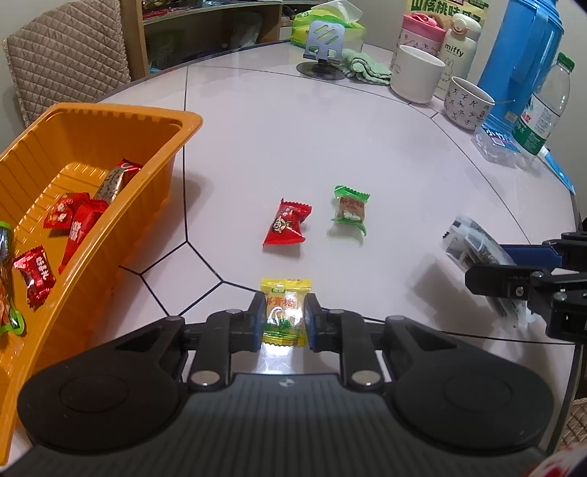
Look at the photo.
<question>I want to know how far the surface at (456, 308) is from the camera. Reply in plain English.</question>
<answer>It's 7.5 inches away.</answer>
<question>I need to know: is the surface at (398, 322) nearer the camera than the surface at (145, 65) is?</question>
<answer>Yes</answer>
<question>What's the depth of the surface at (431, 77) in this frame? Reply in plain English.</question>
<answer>The camera is 13.6 inches from the surface at (431, 77).</answer>
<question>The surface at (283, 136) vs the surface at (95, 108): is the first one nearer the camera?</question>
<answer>No</answer>
